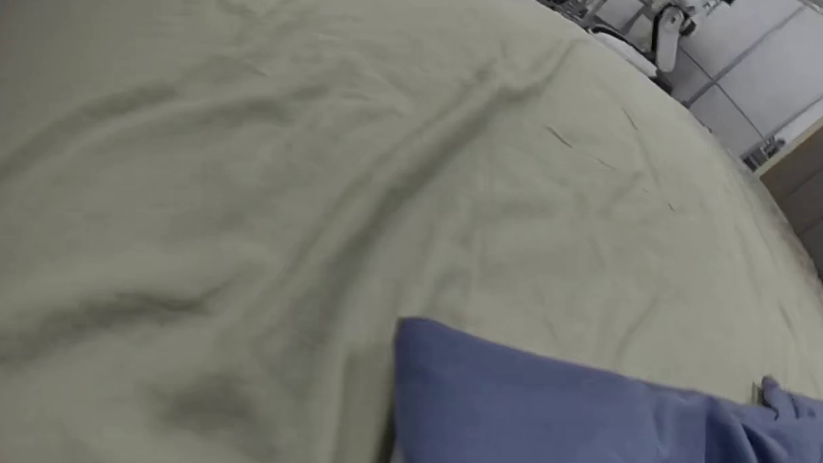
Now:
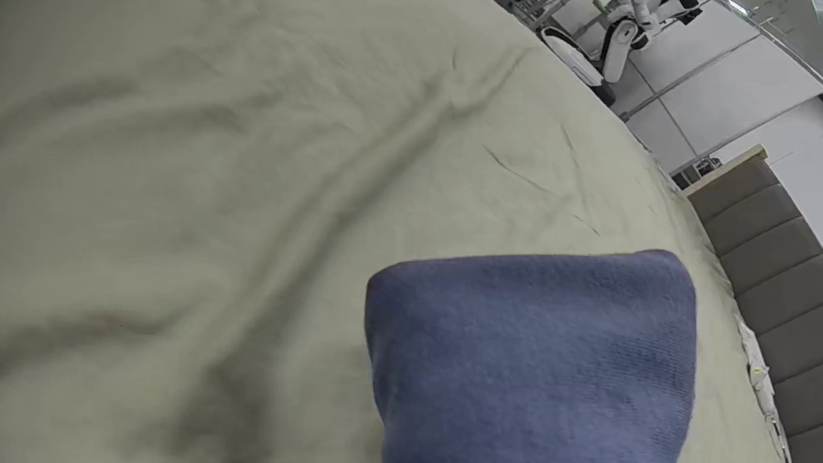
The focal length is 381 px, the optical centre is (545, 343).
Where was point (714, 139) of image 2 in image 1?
[777, 118]
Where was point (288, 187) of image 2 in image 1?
[337, 166]
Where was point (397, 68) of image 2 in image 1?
[444, 58]
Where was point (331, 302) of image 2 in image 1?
[387, 274]
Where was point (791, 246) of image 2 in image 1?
out of view
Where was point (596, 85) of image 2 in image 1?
[651, 75]
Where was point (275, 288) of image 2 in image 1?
[325, 261]
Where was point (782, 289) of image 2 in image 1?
out of view
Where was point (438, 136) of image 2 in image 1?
[494, 116]
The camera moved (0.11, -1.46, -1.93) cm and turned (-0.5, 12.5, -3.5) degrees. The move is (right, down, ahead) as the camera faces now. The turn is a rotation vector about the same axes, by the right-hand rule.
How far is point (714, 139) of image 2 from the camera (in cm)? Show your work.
Match in image 1: (777, 118)
Lens distortion: too large to triangulate
Depth by eye ≈ 257.0 cm
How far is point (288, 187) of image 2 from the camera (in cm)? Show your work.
Match in image 1: (337, 166)
Lens distortion: too large to triangulate
Depth by eye ≈ 13.2 cm
